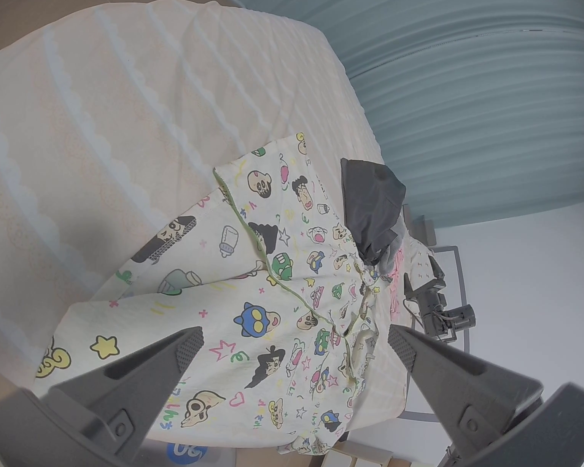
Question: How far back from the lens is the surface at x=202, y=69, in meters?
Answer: 0.21 m

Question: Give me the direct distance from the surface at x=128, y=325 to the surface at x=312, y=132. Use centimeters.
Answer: 48 cm

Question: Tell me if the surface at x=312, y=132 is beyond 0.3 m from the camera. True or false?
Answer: true

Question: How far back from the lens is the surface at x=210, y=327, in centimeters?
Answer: 17 cm

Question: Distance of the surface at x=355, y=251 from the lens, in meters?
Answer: 0.51 m

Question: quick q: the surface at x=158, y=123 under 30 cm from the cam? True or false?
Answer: true

